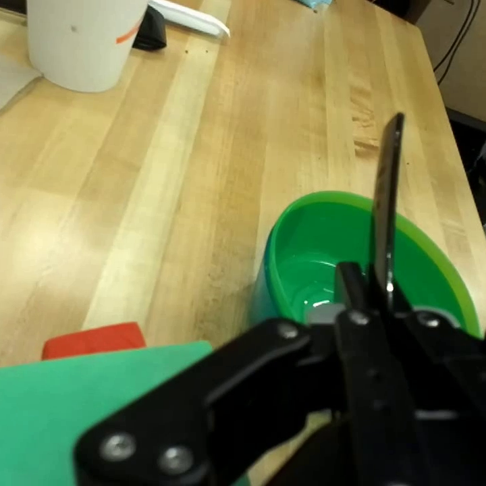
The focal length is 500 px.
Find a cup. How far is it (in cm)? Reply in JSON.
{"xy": [83, 31], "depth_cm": 29.1}
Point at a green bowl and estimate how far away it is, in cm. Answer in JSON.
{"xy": [320, 233], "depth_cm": 29.0}
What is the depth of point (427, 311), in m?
0.130
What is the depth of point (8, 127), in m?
0.290
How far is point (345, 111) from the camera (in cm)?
46.6
